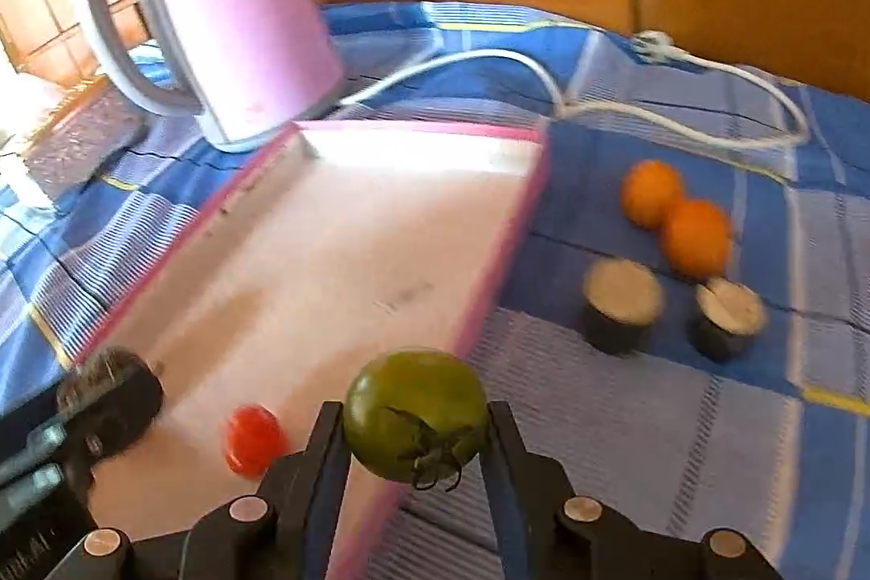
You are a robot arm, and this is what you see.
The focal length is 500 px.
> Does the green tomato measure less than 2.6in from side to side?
yep
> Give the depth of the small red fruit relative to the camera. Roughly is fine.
about 7in
